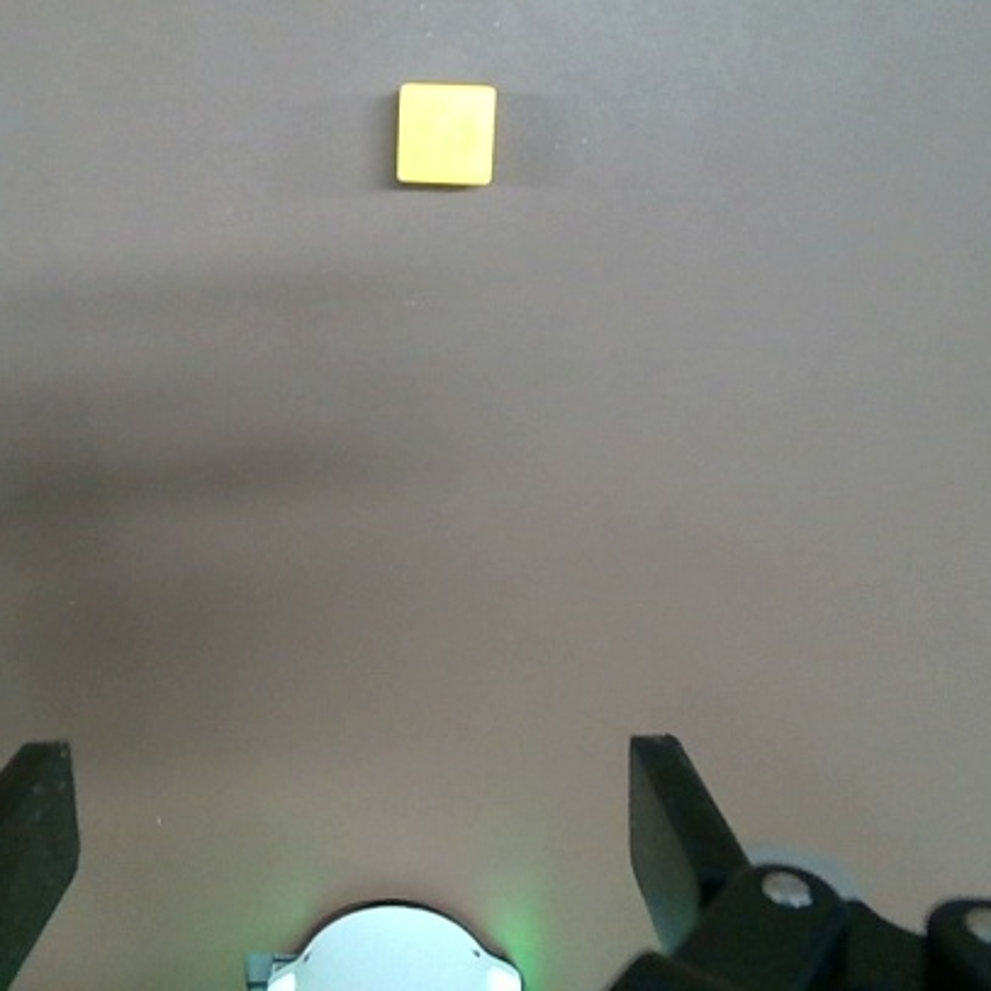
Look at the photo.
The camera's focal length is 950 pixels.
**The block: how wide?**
2.1in

